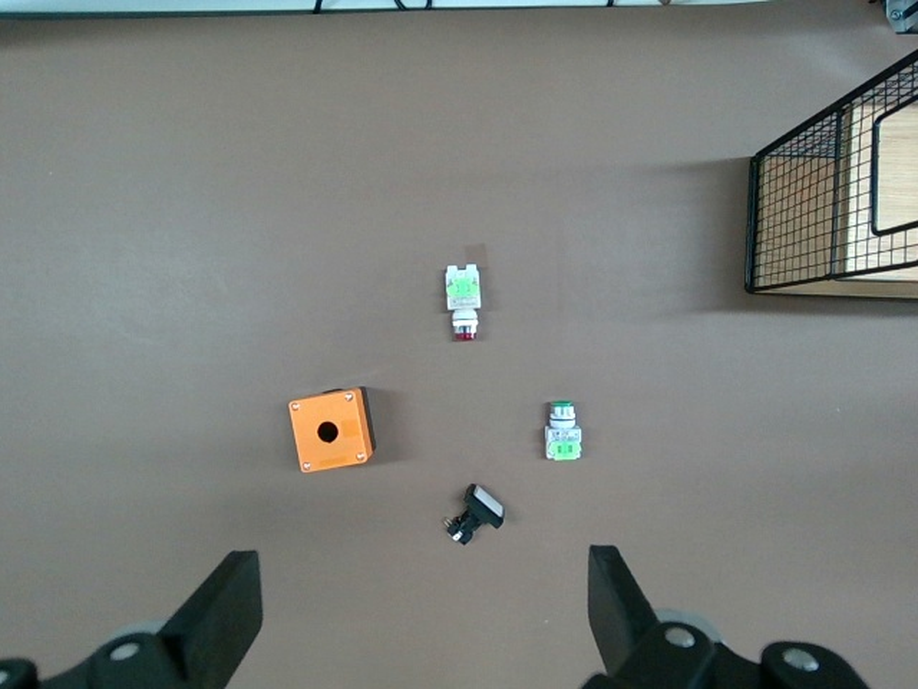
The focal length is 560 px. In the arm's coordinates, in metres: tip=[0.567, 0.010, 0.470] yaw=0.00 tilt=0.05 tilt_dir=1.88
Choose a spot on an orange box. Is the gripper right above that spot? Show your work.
Orange box: at (333, 427)
Going straight down, the gripper lands at: (462, 389)
Offset right in the picture ~ -0.136 m
Offset up in the picture ~ -0.031 m
Picture right, in the arm's axes = (cos(yaw), sin(yaw)) = (cos(0.00), sin(0.00)) = (1.000, 0.000)
Picture up, in the arm's axes = (-sin(yaw), cos(yaw)) = (0.000, 1.000)
Move = offset right * picture right + offset up * picture up = -0.136 * (1.000, 0.000) + (-0.031) * (0.000, 1.000) = (-0.136, -0.031) m
Target = tip + move = (0.567, 0.010) + (-0.136, -0.031) = (0.431, -0.021) m
Length of the move = sqrt((-0.136)**2 + (-0.031)**2) = 0.139 m
Lined up (within 0.02 m)? 0.139 >= 0.02, so no
